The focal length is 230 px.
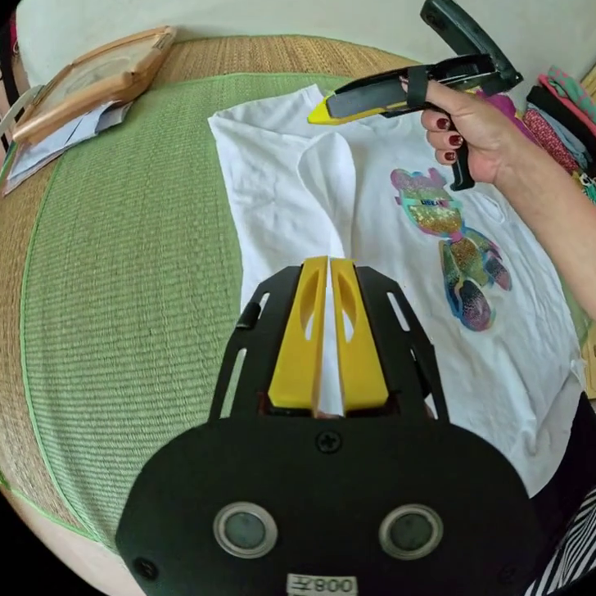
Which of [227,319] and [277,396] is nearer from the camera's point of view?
[277,396]

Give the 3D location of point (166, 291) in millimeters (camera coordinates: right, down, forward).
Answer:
(-122, -4, 198)

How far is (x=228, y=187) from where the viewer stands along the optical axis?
22.6 cm

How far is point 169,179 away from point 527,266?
544mm

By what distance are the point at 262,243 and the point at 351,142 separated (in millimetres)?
200

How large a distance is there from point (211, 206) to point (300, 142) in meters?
0.142

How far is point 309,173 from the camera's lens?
0.219 meters

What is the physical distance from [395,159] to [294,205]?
0.583ft

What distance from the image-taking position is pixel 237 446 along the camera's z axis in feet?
0.170

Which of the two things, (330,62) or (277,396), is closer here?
(277,396)

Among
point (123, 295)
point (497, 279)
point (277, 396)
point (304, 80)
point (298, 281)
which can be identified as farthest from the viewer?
point (304, 80)

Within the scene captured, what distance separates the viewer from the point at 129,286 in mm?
194

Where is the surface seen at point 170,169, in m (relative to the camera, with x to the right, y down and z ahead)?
(-0.157, -0.145, 0.228)

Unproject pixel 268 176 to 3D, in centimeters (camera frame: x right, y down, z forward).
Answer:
(-3.6, -13.5, 23.7)

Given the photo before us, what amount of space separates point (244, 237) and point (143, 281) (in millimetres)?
108

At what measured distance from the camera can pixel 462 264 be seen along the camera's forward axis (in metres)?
0.239

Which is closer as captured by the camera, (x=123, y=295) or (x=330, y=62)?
(x=123, y=295)

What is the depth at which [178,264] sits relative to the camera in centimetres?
20.5

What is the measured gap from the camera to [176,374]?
18.3 cm

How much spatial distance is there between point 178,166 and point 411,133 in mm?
364

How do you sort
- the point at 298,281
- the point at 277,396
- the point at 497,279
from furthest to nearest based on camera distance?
the point at 497,279
the point at 298,281
the point at 277,396

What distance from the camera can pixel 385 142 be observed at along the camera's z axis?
0.914 ft

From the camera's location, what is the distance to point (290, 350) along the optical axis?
0.078 m
